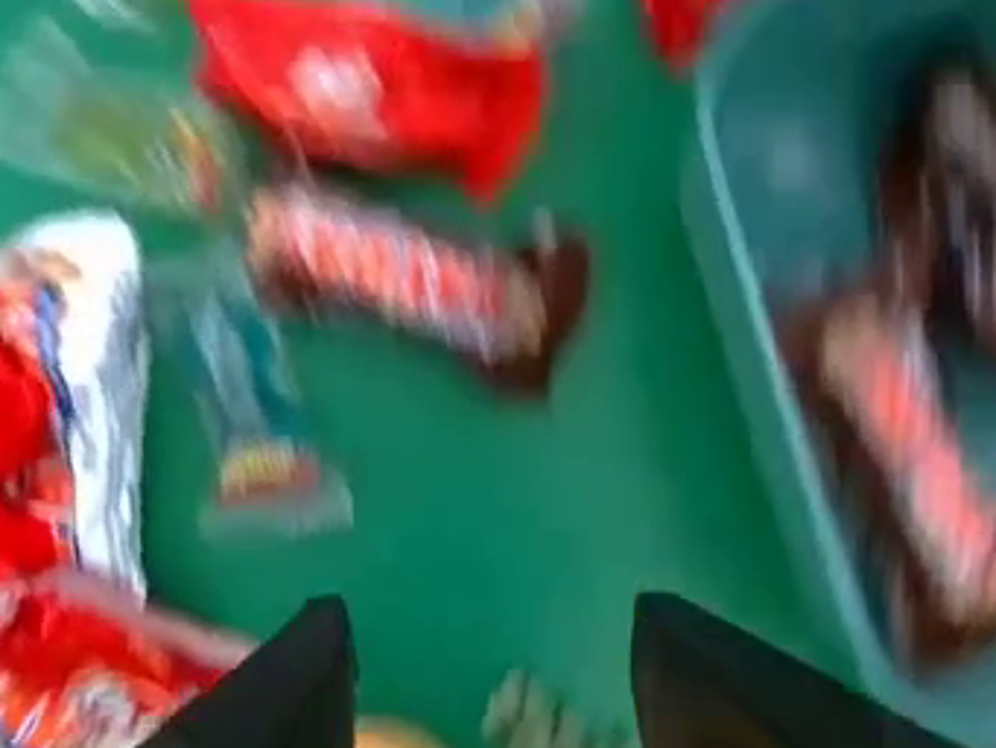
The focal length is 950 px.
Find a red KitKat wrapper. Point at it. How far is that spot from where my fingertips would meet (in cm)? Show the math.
Where the fingertips would meet: pixel (490, 650), depth ≈ 10.9 cm
Red KitKat wrapper: pixel (389, 97), depth ≈ 21.7 cm
Ahead = object depth - fingertip depth = 21.7 - 10.9 = 10.8 cm
Right of the fingertips ≈ -1.3 cm
Down from the fingertips ≈ -10.8 cm
Total distance = sqrt(ahead^2 + right^2 + down^2) = sqrt(10.8^2 + (-1.3)^2 + (-10.8)^2) = 15.3 cm
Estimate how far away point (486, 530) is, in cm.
23.7
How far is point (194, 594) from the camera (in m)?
0.241
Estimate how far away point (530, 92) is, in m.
0.216
